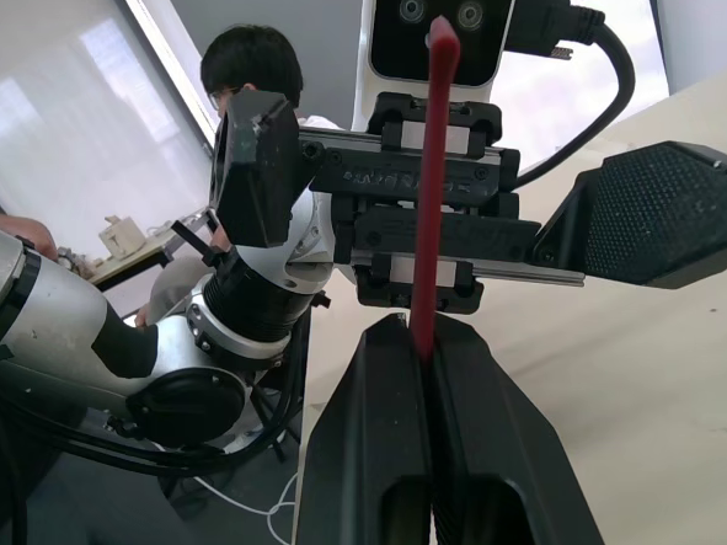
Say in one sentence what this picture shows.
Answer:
A black gripper in the foreground holds a thin red item in front of a robot arm with its own black gripper, while a person sits in the background.
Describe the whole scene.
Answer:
A white and black robot arm with a two-fingered gripper reaches in beside a pale tabletop, facing another black gripper that holds a slim red item. Behind it, a dark-haired person in glasses sits near a cluttered table, and cables run along the arm and across the floor.
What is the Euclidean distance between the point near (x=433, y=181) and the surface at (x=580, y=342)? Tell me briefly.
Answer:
Straight line: 27.1 centimeters.
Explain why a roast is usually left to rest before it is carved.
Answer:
Resting lets the meat hold on to more of its juices when it is cut.
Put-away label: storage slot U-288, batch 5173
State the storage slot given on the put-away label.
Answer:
U-288
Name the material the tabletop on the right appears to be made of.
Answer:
Possibly wood or laminate
